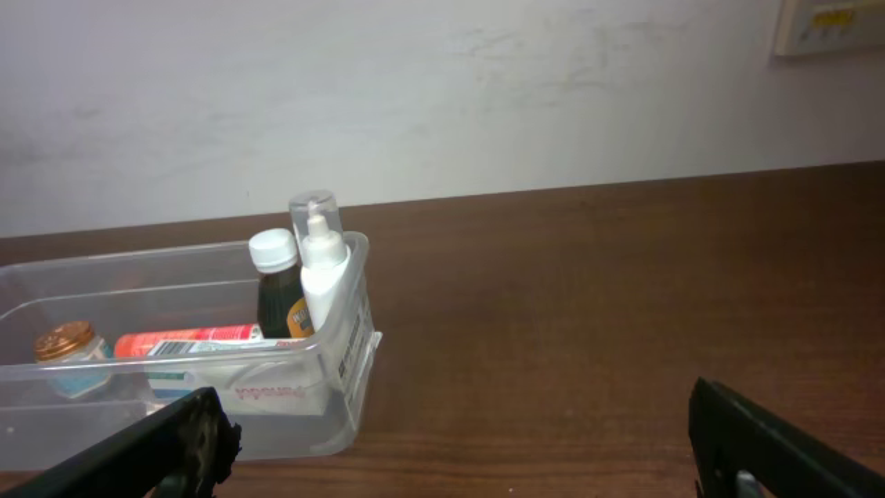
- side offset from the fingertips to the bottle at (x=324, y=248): 77 mm to the left
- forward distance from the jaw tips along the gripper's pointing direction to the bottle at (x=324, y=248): 199 mm
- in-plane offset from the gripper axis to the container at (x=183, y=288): 212 mm to the left, 112 mm down
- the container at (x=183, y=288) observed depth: 367 mm
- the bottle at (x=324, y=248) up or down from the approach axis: down
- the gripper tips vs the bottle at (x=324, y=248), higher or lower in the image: lower
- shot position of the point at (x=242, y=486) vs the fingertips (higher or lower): lower
